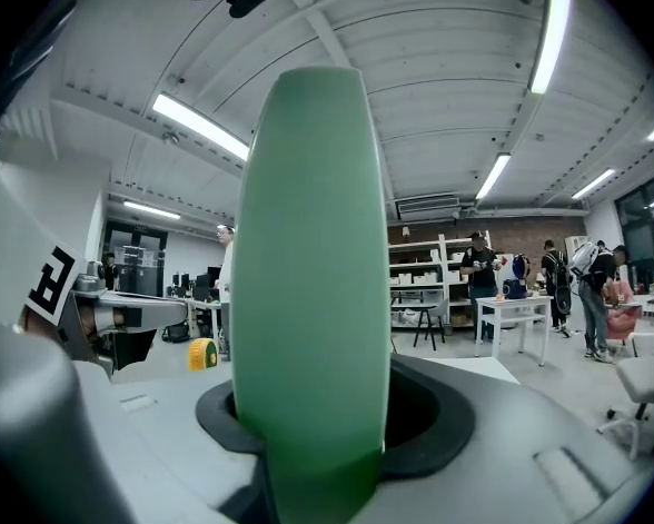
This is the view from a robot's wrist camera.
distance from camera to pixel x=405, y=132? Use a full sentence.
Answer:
The z-distance from the camera to pixel x=405, y=132 is 168cm.
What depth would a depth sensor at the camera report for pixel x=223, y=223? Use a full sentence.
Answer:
The estimated depth of pixel x=223, y=223 from the camera is 394cm.
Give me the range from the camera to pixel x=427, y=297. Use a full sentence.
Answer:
The camera sees pixel x=427, y=297 at a depth of 280cm.
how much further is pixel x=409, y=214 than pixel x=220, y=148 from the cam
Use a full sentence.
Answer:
The depth of pixel x=409, y=214 exceeds that of pixel x=220, y=148 by 143cm.
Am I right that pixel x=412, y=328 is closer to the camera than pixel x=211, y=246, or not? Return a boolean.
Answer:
True
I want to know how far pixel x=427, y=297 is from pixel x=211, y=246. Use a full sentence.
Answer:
As the crow flies, pixel x=427, y=297 to pixel x=211, y=246 is 578cm.
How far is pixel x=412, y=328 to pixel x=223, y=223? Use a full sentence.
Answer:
distance from pixel x=412, y=328 to pixel x=223, y=223 is roughly 509cm
